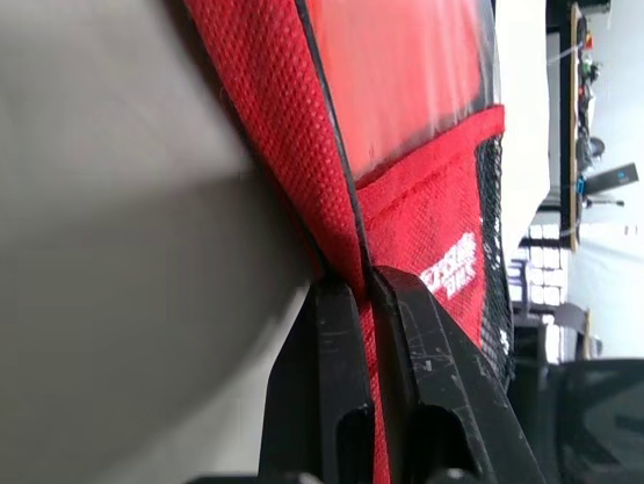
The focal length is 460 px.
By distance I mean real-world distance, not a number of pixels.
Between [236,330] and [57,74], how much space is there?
0.053 metres

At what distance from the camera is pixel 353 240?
84 millimetres

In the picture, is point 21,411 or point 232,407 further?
point 232,407

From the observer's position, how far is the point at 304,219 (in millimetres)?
86

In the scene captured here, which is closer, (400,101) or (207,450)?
(207,450)

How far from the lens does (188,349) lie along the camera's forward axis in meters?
0.081

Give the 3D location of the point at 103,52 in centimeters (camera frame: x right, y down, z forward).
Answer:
(-3.2, -2.8, 6.5)

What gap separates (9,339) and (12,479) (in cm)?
2.1

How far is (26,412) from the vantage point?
64mm

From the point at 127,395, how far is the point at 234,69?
0.055 metres

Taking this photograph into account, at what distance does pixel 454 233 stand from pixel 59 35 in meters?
0.119

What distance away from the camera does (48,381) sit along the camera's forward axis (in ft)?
0.214

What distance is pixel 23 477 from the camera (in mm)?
65

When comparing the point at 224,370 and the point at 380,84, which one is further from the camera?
the point at 380,84

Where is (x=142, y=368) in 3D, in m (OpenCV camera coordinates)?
(-0.029, 0.021, 0.074)

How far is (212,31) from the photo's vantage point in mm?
69

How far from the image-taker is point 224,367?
8.8 centimetres

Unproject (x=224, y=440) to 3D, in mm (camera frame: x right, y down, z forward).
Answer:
(-19, 39, 90)

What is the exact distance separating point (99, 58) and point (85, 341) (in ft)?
0.137

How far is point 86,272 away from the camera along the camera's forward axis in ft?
0.218

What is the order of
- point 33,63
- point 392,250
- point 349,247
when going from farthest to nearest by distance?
point 392,250 > point 349,247 > point 33,63

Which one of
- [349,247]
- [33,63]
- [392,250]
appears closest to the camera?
[33,63]

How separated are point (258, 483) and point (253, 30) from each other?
60 mm
